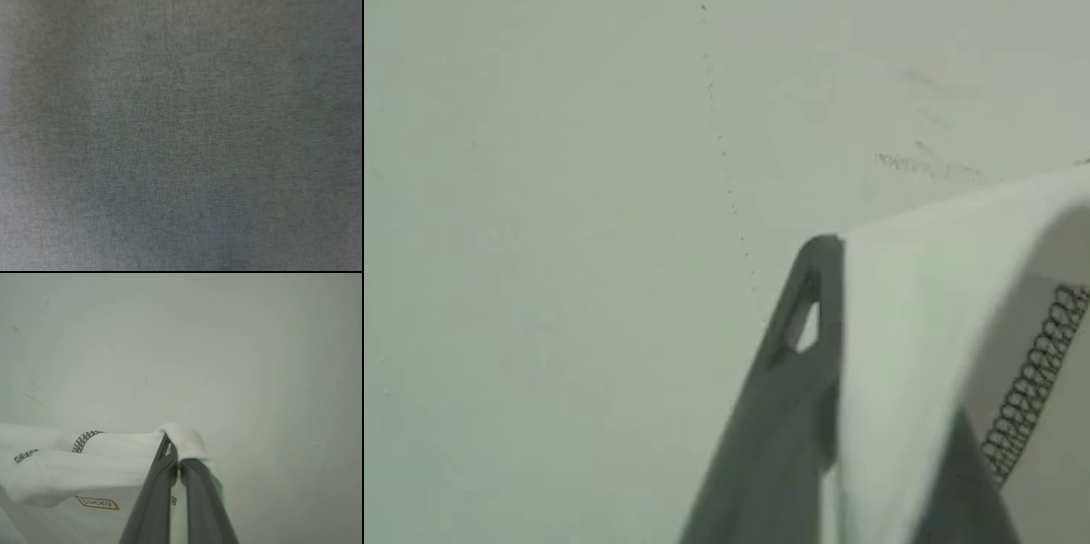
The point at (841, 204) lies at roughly 7 inches from the camera.
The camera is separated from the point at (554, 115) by 7 inches.
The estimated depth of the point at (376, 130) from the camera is 7 inches.
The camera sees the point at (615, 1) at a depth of 7 inches.
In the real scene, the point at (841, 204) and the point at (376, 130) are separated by 4 inches, point to point.
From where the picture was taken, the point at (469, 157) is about 7 inches away.
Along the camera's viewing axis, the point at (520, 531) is 8 inches out.
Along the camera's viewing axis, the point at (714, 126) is 7 inches out.
